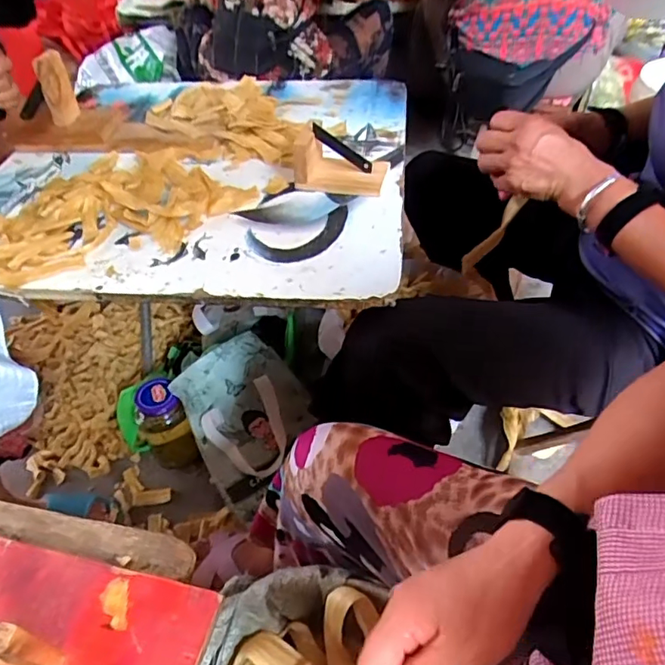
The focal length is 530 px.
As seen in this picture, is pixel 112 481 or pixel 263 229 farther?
pixel 112 481

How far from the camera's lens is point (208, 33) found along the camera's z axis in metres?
1.48

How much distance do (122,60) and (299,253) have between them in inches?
60.73

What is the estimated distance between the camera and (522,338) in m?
0.59

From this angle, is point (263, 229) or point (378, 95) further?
point (378, 95)

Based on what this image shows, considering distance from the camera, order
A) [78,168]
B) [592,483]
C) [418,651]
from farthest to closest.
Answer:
[78,168]
[592,483]
[418,651]

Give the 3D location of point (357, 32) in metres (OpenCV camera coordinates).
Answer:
(0.076, -0.898, 1.597)

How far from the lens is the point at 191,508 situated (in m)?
0.93

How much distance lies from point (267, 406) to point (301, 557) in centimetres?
28.8

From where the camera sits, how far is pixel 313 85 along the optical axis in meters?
0.96

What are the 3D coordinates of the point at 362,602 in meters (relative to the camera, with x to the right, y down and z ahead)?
(0.027, 0.241, 0.476)

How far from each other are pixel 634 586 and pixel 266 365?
664mm

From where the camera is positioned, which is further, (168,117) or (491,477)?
(168,117)

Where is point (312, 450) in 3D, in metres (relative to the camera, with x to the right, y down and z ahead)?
(-0.019, 0.109, 0.495)

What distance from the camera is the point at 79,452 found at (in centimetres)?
99.8

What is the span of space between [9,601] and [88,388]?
2.215 ft

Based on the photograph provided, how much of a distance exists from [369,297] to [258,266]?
0.14 meters

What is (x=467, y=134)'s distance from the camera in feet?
5.97

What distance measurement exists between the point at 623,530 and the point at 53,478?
98.2 cm

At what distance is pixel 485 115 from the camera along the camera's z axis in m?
1.46

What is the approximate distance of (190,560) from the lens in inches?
17.29

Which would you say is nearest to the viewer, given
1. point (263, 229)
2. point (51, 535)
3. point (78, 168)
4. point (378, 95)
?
point (51, 535)

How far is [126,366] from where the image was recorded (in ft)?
3.54
